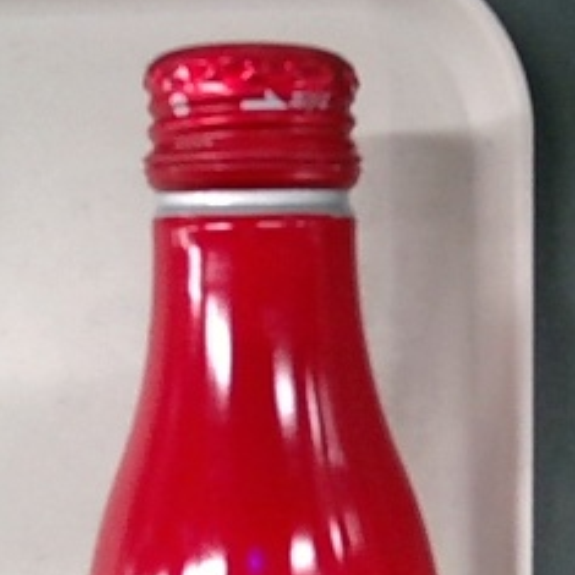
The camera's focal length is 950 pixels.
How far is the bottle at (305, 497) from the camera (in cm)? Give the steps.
True size ≈ 4.1 cm
Edge pixels: (111, 497), (414, 497)
Size in the image = 414 − 111 = 303 px
Depth = focal length × true size / size in the image = 950 × 4.1 / 303 = 12.9 cm
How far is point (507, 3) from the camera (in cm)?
17.5
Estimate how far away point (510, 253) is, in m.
0.17
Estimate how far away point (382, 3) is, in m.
0.17
